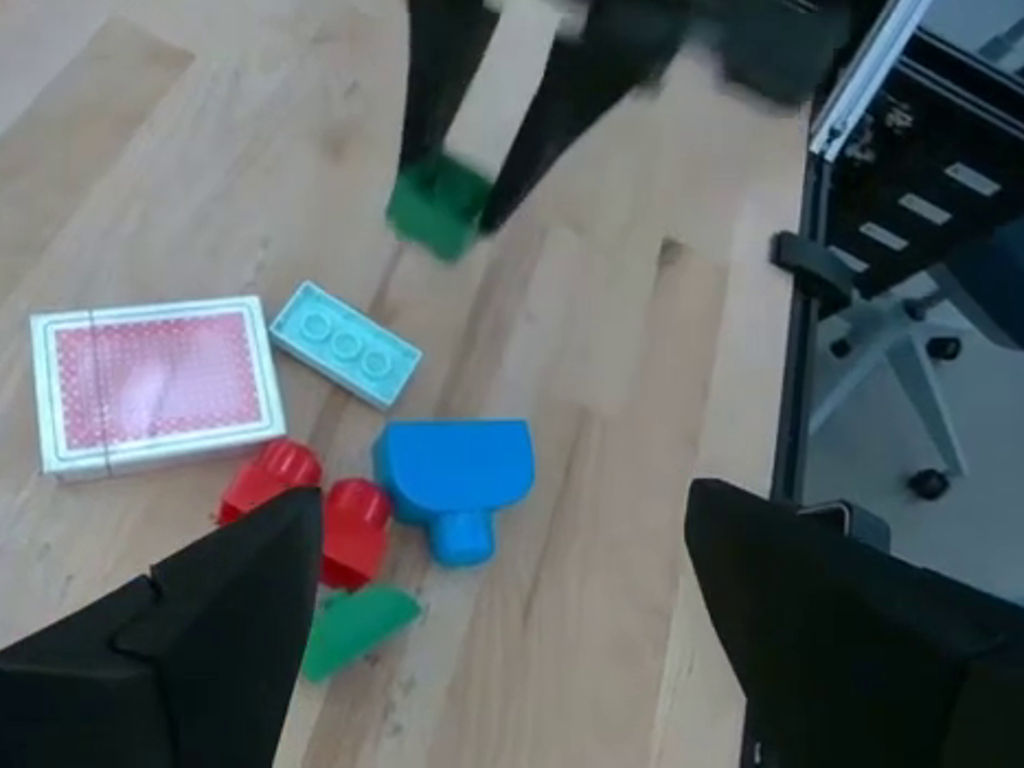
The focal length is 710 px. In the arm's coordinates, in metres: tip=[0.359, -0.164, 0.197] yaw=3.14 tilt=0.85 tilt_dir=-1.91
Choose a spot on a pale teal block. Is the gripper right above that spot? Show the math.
Pale teal block: pixel (345, 343)
Going straight down, the gripper lands at: (287, 630)
Error right in the image ~ 0.014 m
Error up in the image ~ 0.123 m
Image right, in the arm's axes = (cos(yaw), sin(yaw)) = (cos(3.14), sin(3.14)) = (-1.000, 0.002)
Image up, in the arm's axes = (-sin(yaw), cos(yaw)) = (-0.002, -1.000)
Move = error right * image right + error up * image up = 0.014 * (-1.000, 0.002) + 0.123 * (-0.002, -1.000) = (-0.014, -0.123) m
New position = tip + move = (0.359, -0.164) + (-0.014, -0.123) = (0.345, -0.287) m
Length of the move = sqrt((-0.014)**2 + (-0.123)**2) = 0.124 m
Lined up (within 0.02 m)? 0.124 >= 0.02, so no
